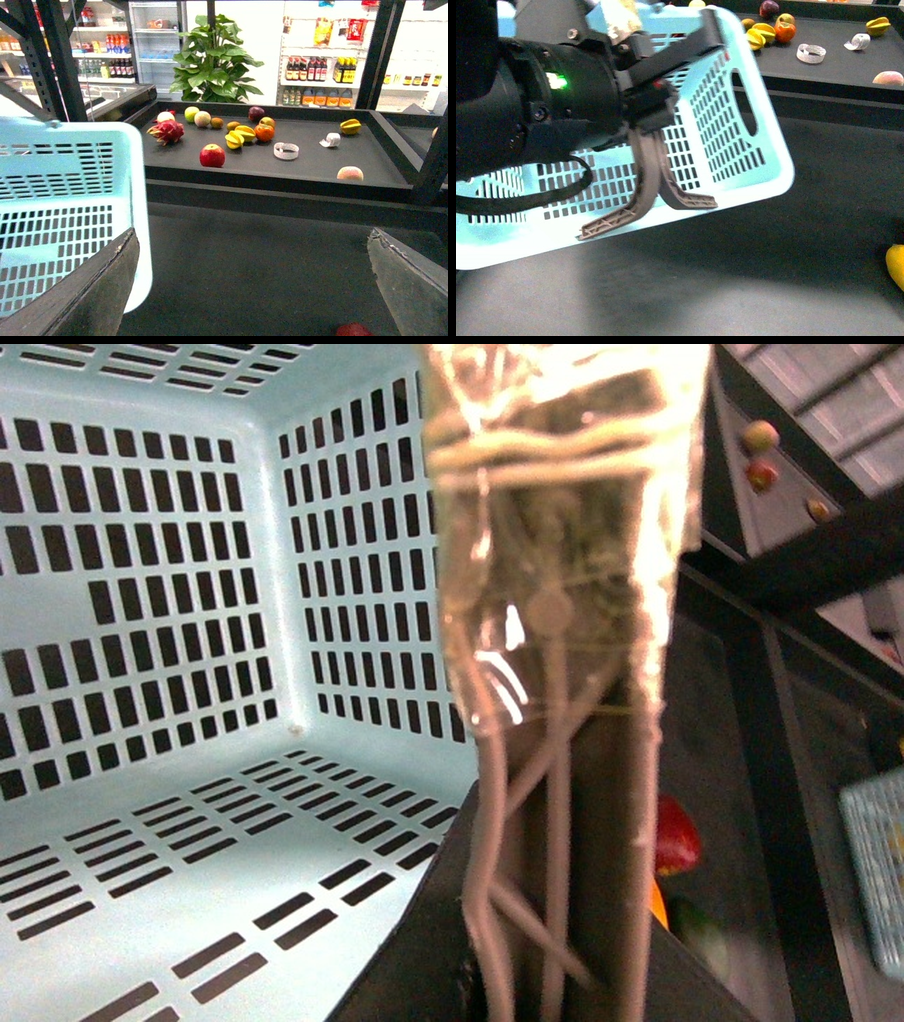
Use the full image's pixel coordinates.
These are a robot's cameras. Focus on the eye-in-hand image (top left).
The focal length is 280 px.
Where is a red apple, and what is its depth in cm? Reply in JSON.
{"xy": [211, 155], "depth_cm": 100.2}
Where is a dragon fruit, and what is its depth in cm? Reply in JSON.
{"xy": [165, 131], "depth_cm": 115.0}
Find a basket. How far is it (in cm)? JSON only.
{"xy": [63, 211], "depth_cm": 52.1}
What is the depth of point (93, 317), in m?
0.073
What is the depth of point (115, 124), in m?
0.458
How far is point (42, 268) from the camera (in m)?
0.477
